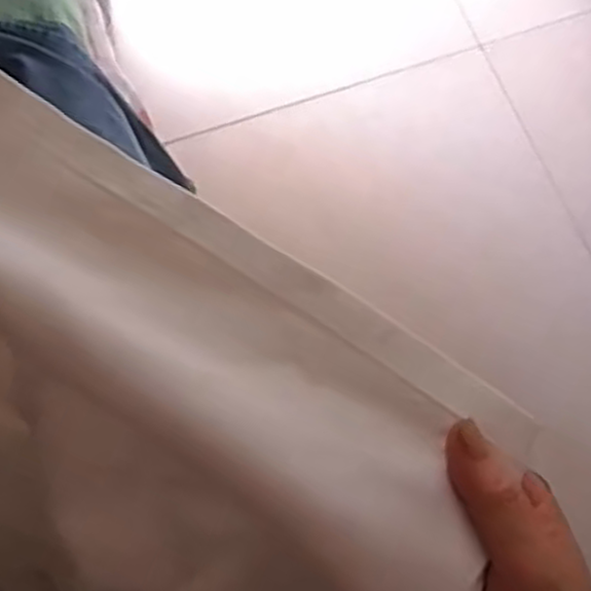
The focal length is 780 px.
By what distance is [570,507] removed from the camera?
43.66 inches

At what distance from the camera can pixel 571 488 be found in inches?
43.70

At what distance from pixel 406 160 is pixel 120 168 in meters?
0.945

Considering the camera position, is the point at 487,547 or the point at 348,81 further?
the point at 348,81

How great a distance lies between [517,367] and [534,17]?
59.3cm

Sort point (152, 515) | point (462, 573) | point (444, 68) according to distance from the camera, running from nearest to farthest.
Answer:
point (462, 573)
point (152, 515)
point (444, 68)

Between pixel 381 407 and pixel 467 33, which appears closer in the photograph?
pixel 381 407

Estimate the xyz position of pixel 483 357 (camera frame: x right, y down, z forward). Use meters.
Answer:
(0.270, 0.089, 1.187)

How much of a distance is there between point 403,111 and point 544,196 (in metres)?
0.256

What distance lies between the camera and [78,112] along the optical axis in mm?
721

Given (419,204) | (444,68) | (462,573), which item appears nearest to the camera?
(462,573)

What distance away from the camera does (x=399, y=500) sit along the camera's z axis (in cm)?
30.5

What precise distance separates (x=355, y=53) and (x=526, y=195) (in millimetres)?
379

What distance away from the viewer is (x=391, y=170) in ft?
3.973

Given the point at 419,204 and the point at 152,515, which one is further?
the point at 419,204

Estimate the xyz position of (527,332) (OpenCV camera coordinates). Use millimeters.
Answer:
(327, 51, 1166)

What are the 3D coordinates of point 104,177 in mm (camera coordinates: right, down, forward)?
(-84, -52, 331)

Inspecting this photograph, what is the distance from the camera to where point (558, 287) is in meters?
1.166

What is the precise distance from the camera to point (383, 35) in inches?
53.64

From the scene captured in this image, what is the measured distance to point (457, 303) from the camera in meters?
1.205

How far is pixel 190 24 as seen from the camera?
129.5 cm

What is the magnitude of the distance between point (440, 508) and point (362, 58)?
114.0cm

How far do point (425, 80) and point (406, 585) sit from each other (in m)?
1.132
